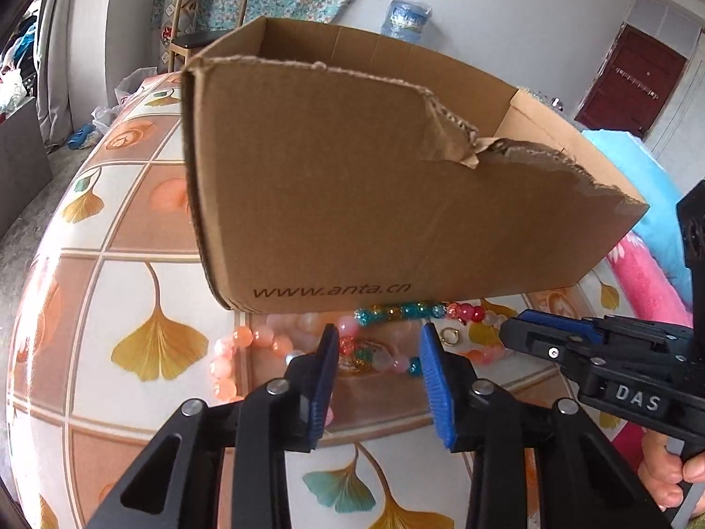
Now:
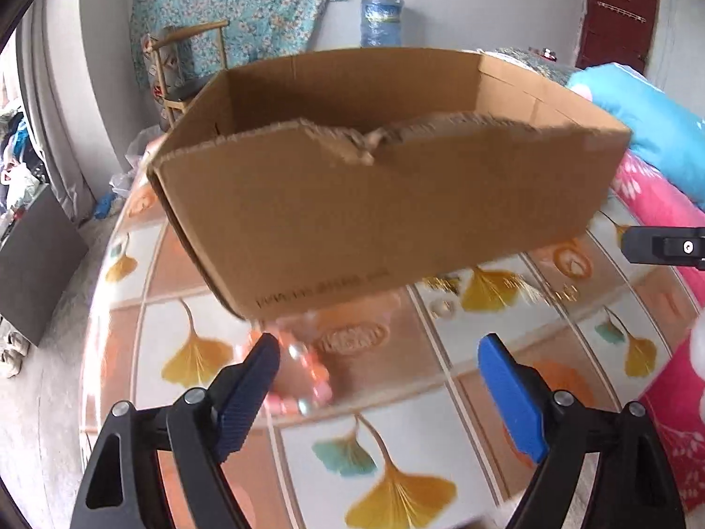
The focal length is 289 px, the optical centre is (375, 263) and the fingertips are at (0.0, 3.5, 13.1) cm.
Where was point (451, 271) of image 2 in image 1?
[463, 298]
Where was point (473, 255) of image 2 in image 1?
[488, 286]
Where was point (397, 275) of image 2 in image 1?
[415, 291]
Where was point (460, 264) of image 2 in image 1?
[474, 292]
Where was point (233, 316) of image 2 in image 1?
[217, 300]
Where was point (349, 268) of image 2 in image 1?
[375, 273]
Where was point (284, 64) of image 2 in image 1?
[328, 32]
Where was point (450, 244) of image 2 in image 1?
[476, 270]
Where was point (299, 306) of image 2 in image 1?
[300, 306]
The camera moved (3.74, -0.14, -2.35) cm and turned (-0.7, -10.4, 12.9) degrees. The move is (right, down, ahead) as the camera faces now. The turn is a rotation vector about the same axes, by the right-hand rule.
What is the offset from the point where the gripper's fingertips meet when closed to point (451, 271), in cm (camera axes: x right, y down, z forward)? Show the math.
Same point in image 1: (463, 298)
Lens distortion: small
Corrected for the turn = (463, 298) rotated by (0.7, 10.4, -12.9) degrees = (530, 269)
Disparity in x = 530 − 451 = 79 px
Pixels from centre = 530 − 375 = 155 px
Depth = (focal length × move right − pixels from centre × move ahead) ÷ disparity = (289 × 3.74 − 155 × (-2.35)) ÷ 79 = (1080.86 − (-364.25)) ÷ 79 = 1445.11 ÷ 79 = 18.3 cm
Right of the camera = (x − centre x) × depth ÷ focal length = (451 − 375) × 18.3 ÷ 289 = 4.8 cm
Down from the camera = (y − centre y) × depth ÷ focal length = (271 − 263) × 18.3 ÷ 289 = 0.5 cm
Offset = (right, down, depth) − fingertips = (4.8, 0.5, 18.3) − (0.0, 3.5, 13.1) = (4.8, -3.0, 5.2) cm
Between the fingers? no
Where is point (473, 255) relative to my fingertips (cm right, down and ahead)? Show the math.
Same point in image 1: (488, 286)
Lens distortion: small
Corrected for the turn = (488, 286) rotated by (0.7, 10.4, -12.9) degrees = (556, 250)
Disparity in x = 556 − 473 = 83 px
Pixels from centre = 556 − 375 = 181 px
Depth = (focal length × move right − pixels from centre × move ahead) ÷ disparity = (289 × 3.74 − 181 × (-2.35)) ÷ 83 = (1080.86 − (-425.35)) ÷ 83 = 1506.21 ÷ 83 = 18.1 cm
Right of the camera ≈ 6.4 cm
Down from the camera ≈ -0.5 cm
Offset = (right, down, depth) − fingertips = (6.4, -0.5, 18.1) − (0.0, 3.5, 13.1) = (6.4, -4.0, 5.0) cm
Between the fingers? no
